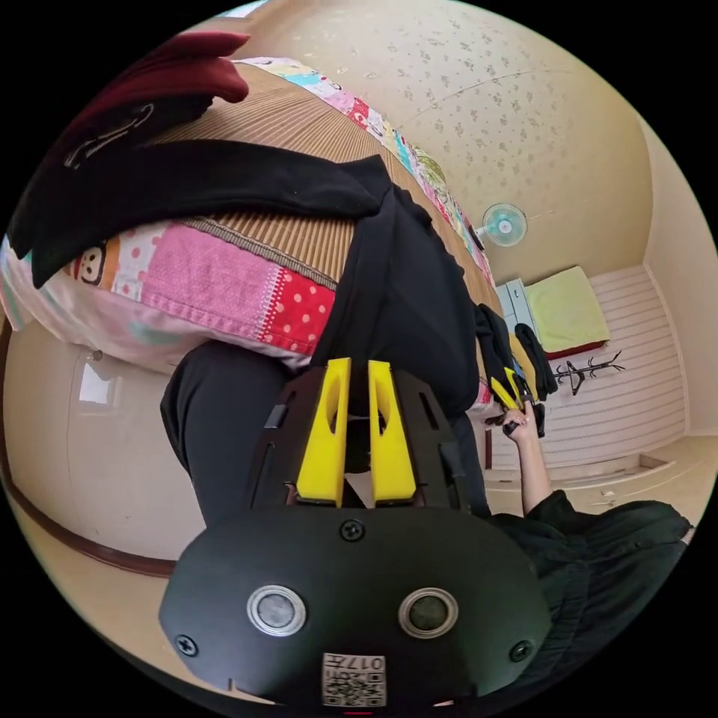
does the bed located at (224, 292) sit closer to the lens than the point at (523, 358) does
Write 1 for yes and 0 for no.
1
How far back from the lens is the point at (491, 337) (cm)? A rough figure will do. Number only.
73
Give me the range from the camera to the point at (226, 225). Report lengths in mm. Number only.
160
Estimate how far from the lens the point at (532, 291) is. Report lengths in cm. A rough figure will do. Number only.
210
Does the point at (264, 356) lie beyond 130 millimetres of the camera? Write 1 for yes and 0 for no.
1
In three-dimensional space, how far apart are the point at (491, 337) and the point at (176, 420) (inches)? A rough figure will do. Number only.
36
